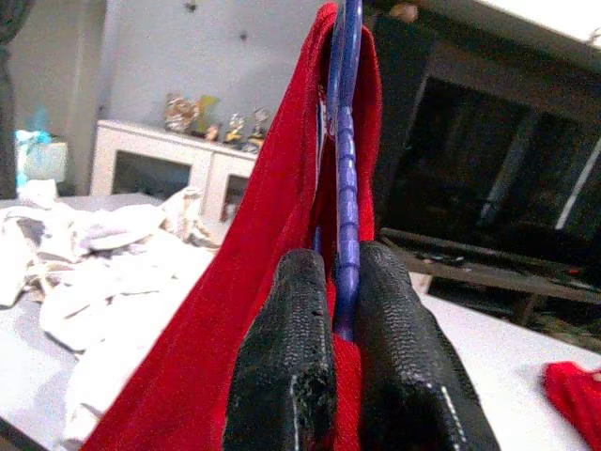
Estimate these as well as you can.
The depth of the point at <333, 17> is 132 millimetres.
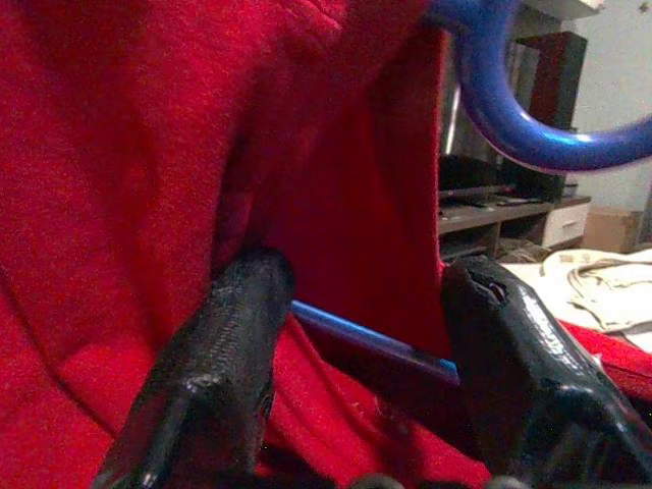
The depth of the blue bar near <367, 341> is 105 millimetres.
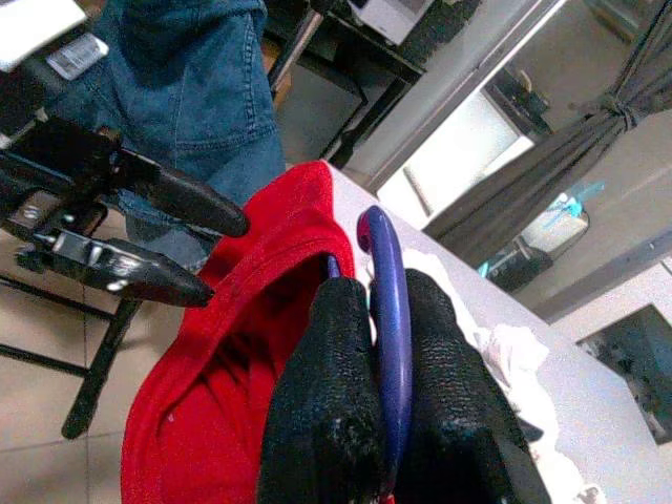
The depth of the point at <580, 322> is 991 millimetres.
